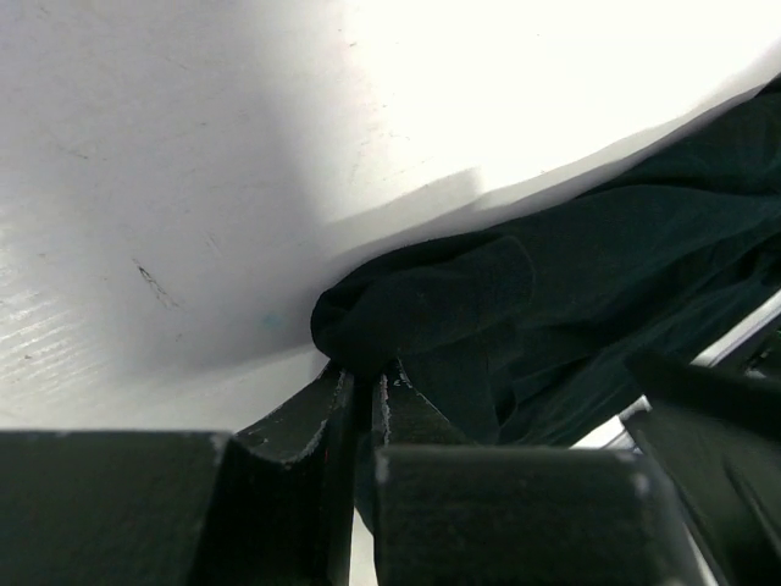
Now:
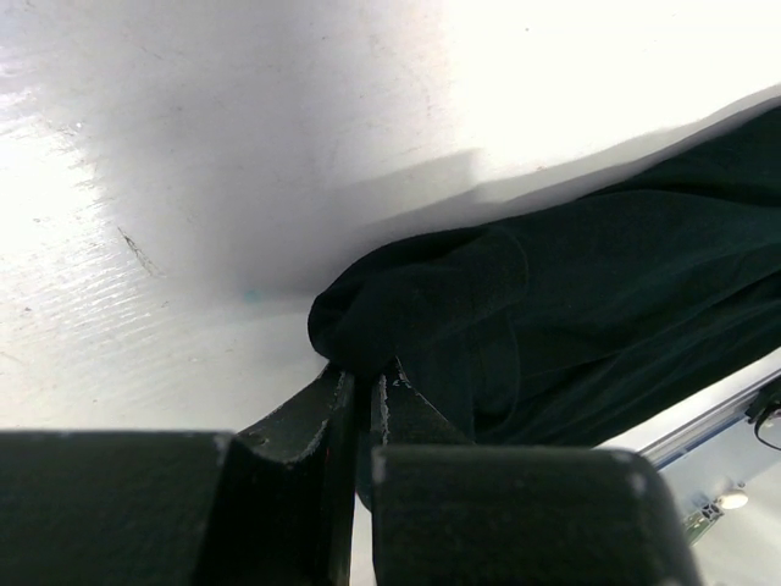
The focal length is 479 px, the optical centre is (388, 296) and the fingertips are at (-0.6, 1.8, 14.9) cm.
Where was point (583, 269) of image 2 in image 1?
[586, 268]
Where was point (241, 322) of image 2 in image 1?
[257, 351]
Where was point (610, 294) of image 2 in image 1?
[607, 292]
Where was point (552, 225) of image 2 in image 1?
[555, 227]
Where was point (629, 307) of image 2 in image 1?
[619, 302]
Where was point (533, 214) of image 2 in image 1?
[536, 217]
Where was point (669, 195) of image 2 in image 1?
[662, 189]
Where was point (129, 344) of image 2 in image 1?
[139, 386]
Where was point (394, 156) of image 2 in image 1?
[411, 167]
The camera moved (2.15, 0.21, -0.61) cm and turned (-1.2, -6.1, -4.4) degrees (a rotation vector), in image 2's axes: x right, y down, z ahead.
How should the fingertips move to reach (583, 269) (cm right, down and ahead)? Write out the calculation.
In image 1: (586, 268)
Lens distortion: small
With the camera's turn undone = (586, 268) rotated by (1.2, 6.1, 4.4) degrees = (651, 274)
Disparity in x = 651 - 583 = 68 px
Pixels from centre = 651 - 388 = 263 px
Depth = (focal length * move right - pixels from centre * move ahead) / disparity = (479 * 2.15 - 263 * (-0.61)) / 68 = (1029.85 - (-160.43)) / 68 = 1190.28 / 68 = 17.5 cm
Right of the camera = (x - centre x) * depth / focal length = (583 - 388) * 17.5 / 479 = 7.1 cm
Down from the camera = (y - centre y) * depth / focal length = (269 - 296) * 17.5 / 479 = -1.0 cm
Offset = (right, down, depth) - fingertips = (7.1, -1.0, 17.5) - (-0.6, 1.8, 14.9) = (7.7, -2.8, 2.6) cm
Between the fingers? no
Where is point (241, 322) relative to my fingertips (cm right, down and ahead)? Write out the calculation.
In image 1: (257, 351)
Lens distortion: small
With the camera's turn undone = (257, 351) rotated by (1.2, 6.1, 4.4) degrees = (307, 332)
Disparity in x = 307 - 241 = 66 px
Pixels from centre = 307 - 388 = -81 px
Depth = (focal length * move right - pixels from centre * move ahead) / disparity = (479 * 2.15 - (-81) * (-0.61)) / 66 = (1029.85 - 49.41) / 66 = 980.44 / 66 = 14.9 cm
Right of the camera = (x - centre x) * depth / focal length = (241 - 388) * 14.9 / 479 = -4.6 cm
Down from the camera = (y - centre y) * depth / focal length = (322 - 296) * 14.9 / 479 = 0.8 cm
Offset = (right, down, depth) - fingertips = (-4.6, 0.8, 14.9) - (-0.6, 1.8, 14.9) = (-4.0, -1.0, 0.0) cm
Between the fingers? maybe
